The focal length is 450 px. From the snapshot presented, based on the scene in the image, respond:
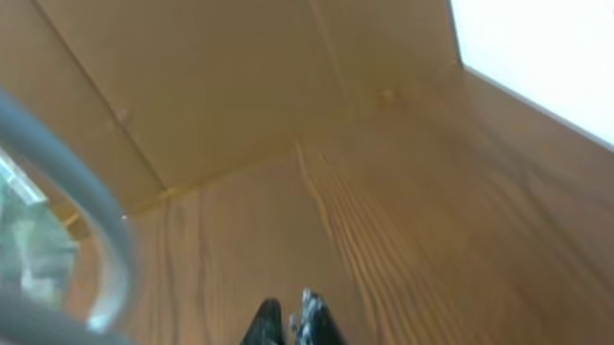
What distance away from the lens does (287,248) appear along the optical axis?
61.6 centimetres

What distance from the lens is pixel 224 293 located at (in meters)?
0.589

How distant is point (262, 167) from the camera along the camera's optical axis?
2.652 ft

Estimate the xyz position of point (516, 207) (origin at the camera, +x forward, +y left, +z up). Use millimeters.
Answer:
(529, -242, -41)

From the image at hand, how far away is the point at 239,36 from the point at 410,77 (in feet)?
1.065

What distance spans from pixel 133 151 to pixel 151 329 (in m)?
0.342

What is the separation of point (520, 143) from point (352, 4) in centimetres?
34.7

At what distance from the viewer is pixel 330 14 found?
2.459ft

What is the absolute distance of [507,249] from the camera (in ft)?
1.597

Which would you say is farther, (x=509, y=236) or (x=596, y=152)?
(x=596, y=152)

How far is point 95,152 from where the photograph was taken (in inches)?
30.63

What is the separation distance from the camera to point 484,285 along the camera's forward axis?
0.464m

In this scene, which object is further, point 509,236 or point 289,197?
point 289,197

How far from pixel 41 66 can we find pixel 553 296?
0.761 m

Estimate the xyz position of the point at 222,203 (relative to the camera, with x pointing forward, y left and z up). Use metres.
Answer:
(0.765, 0.147, -0.053)

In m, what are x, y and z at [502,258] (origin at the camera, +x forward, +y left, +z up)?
(0.482, -0.207, -0.091)

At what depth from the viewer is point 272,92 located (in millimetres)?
793

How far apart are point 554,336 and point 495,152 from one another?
0.913 ft

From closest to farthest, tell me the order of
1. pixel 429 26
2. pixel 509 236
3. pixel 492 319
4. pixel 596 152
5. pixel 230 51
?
pixel 492 319
pixel 509 236
pixel 596 152
pixel 230 51
pixel 429 26

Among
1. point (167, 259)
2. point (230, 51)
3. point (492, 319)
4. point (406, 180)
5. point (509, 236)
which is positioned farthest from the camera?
point (230, 51)

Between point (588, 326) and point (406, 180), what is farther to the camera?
point (406, 180)

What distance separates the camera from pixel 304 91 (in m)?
0.807

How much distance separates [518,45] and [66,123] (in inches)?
28.54
